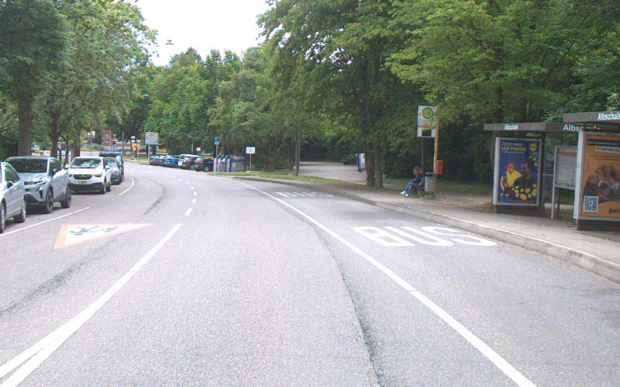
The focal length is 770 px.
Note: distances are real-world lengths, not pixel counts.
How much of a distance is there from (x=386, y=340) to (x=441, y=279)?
3572mm

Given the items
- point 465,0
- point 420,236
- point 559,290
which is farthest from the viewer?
point 465,0

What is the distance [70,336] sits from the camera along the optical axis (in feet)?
22.2

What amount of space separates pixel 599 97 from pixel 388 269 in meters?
22.2

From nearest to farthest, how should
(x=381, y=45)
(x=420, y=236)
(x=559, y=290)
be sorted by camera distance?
(x=559, y=290)
(x=420, y=236)
(x=381, y=45)

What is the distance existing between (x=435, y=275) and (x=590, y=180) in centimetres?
775

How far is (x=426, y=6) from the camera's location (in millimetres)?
24118

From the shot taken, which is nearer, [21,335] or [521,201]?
[21,335]

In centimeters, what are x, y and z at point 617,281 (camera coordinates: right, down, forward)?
(394, 107, 997)

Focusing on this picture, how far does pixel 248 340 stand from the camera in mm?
6768

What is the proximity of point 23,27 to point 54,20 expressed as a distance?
1.23m

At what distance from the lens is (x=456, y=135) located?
163ft

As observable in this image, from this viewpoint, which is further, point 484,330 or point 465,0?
point 465,0

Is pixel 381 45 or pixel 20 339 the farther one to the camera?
pixel 381 45

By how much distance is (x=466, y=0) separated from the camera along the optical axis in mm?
24614

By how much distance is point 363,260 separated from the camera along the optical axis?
38.6 feet

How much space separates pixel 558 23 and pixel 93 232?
15276 millimetres

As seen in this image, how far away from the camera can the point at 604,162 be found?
17.1 meters

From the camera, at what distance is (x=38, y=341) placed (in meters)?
6.56

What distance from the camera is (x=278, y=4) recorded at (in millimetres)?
40384

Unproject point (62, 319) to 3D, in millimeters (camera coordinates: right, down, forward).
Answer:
(-2404, 1168, 7437)

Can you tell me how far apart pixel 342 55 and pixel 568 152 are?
1920 cm

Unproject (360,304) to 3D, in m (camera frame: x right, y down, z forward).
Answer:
(0.53, 1.13, 8.25)
